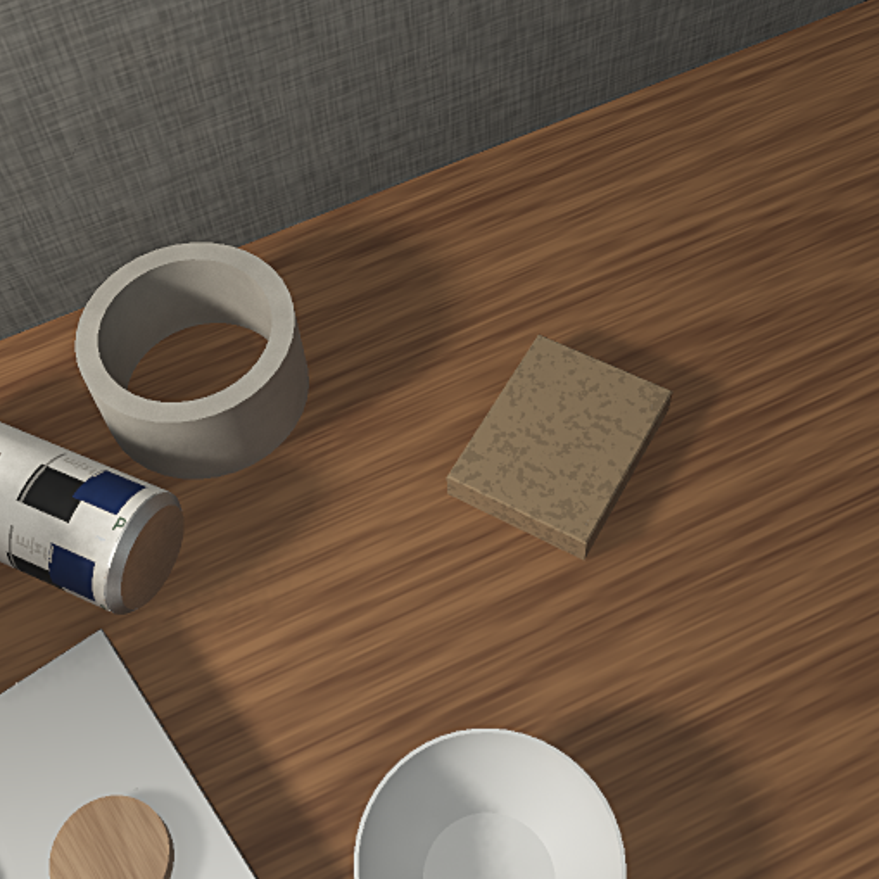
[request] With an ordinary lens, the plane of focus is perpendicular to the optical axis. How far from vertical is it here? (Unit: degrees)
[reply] 59
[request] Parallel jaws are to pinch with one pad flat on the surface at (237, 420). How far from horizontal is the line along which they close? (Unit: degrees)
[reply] 0
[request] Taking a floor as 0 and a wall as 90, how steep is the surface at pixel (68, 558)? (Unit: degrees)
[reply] 48
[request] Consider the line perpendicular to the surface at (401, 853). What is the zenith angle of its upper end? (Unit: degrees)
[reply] 51
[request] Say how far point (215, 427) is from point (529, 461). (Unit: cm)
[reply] 13.2
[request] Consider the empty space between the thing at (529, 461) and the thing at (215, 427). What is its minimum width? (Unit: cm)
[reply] 7.8
